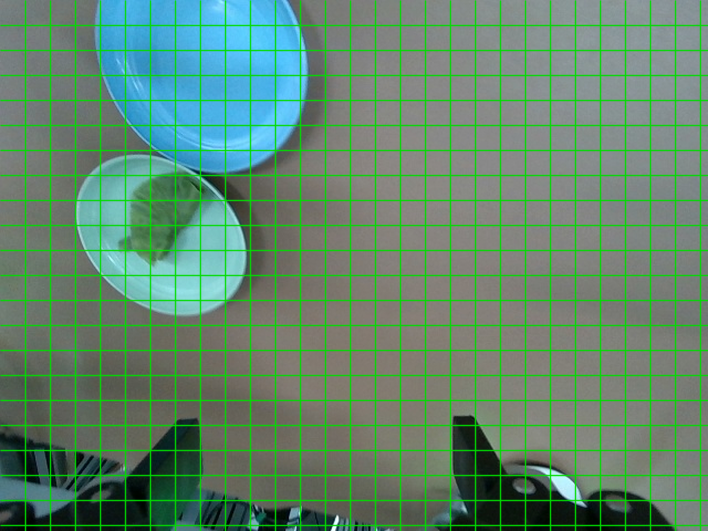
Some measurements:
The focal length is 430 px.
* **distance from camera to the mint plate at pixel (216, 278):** 51 centimeters.
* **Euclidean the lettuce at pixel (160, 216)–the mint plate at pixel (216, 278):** 9 centimeters.
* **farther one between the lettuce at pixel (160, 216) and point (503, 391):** Point (503, 391).
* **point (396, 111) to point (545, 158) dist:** 15 centimeters.
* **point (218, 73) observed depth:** 41 centimeters.
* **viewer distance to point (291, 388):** 60 centimeters.
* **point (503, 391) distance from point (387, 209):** 29 centimeters.
